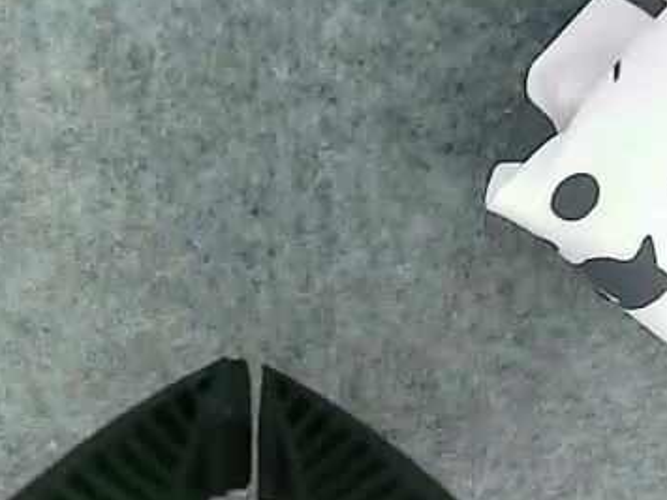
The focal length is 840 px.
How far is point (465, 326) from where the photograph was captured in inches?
9.60

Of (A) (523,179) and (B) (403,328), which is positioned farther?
(B) (403,328)

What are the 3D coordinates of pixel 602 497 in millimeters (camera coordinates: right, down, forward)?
(83, 76, 264)

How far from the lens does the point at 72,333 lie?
9.34 inches

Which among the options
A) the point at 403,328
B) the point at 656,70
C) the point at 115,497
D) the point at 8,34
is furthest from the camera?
the point at 403,328

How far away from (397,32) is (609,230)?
0.074 meters

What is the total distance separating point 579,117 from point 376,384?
101mm

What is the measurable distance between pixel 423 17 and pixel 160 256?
0.095m

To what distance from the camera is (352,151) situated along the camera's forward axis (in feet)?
0.743

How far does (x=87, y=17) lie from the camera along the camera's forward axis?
21.2 centimetres

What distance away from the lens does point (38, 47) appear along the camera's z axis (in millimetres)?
213

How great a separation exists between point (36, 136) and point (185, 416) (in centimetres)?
12.9

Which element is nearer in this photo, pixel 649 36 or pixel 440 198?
pixel 649 36

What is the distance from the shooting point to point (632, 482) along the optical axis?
264 millimetres

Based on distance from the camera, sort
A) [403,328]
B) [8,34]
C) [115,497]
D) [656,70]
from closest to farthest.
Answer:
1. [115,497]
2. [656,70]
3. [8,34]
4. [403,328]

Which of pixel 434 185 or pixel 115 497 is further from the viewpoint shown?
pixel 434 185

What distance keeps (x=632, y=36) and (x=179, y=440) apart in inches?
5.32

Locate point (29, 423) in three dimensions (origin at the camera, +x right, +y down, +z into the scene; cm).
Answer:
(-8.9, 5.1, 24.5)

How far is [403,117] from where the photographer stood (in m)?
0.224

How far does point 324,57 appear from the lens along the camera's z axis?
219 millimetres

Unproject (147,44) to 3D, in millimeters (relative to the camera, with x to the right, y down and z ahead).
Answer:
(-47, -52, 215)

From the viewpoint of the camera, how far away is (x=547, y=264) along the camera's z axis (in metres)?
0.240

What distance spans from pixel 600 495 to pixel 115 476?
0.658 feet
